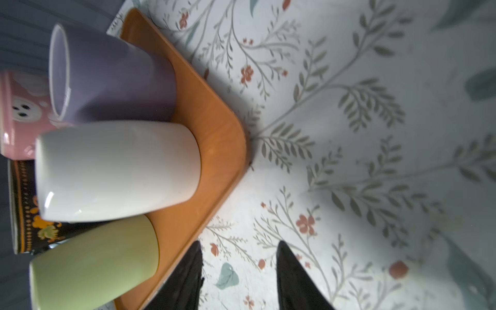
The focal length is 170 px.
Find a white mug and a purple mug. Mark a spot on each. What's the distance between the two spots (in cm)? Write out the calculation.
White mug: at (116, 169), depth ≈ 12.5 cm
Purple mug: at (111, 82), depth ≈ 15.1 cm
Offset in the image plane ≈ 7.2 cm
Depth offset = 15.1 - 12.5 = 2.6 cm
Distance = sqrt(offset in the image plane^2 + depth offset^2) = sqrt(7.2^2 + 2.6^2) = 7.7 cm
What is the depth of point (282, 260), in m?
0.080
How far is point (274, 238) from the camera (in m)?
0.131
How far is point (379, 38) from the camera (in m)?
0.091
